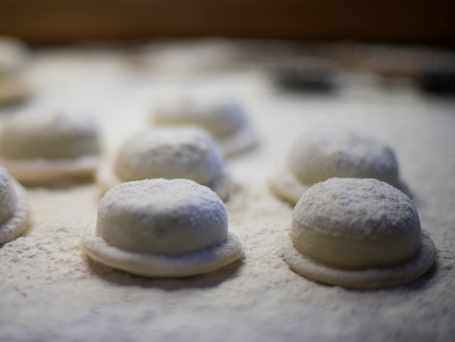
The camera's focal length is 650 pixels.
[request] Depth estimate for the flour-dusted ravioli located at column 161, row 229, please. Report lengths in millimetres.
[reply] 211mm
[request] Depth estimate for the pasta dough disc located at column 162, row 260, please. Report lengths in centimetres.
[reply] 21.1cm
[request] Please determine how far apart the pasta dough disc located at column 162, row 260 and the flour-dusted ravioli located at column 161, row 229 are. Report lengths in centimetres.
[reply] 1.0cm
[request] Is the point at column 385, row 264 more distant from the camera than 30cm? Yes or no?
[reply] no
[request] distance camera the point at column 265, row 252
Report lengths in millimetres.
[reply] 228mm
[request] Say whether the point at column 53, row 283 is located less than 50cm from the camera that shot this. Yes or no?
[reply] yes
